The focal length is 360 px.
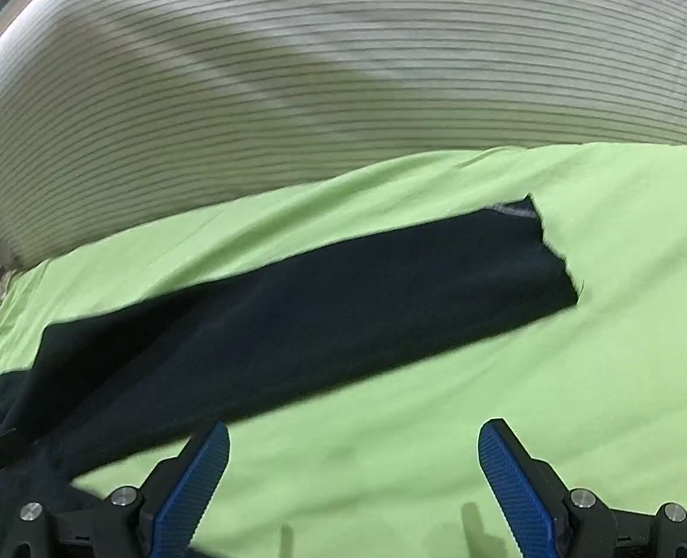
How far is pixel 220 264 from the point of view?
31.2 centimetres

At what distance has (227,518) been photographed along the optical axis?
162mm

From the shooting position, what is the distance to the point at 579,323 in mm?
204

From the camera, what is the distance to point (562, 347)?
19.5 cm

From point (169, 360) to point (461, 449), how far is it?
211 mm

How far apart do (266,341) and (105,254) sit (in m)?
0.257

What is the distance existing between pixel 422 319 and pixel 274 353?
0.325 ft

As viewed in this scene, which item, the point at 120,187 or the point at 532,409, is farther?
the point at 120,187

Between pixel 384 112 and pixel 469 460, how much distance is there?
0.328 m

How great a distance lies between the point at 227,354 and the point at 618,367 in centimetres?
26.3

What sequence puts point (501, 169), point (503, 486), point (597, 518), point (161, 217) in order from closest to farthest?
point (597, 518) → point (503, 486) → point (501, 169) → point (161, 217)

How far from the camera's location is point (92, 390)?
0.790 feet

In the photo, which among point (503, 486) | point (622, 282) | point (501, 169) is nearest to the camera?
point (503, 486)

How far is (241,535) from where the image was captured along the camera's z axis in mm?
154

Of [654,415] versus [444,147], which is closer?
[654,415]

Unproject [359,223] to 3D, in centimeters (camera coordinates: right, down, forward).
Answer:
(1.3, -4.7, 30.9)

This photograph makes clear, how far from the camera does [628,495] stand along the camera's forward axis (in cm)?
12.4

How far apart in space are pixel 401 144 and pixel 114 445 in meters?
0.384

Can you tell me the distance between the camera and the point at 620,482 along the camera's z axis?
13.1cm

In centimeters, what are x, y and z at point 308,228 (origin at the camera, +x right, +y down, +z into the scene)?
(-3.0, -4.5, 31.8)

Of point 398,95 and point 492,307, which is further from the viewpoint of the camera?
point 398,95

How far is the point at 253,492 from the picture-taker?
171 mm

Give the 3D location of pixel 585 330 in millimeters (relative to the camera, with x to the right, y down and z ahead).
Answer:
(159, 29, 199)
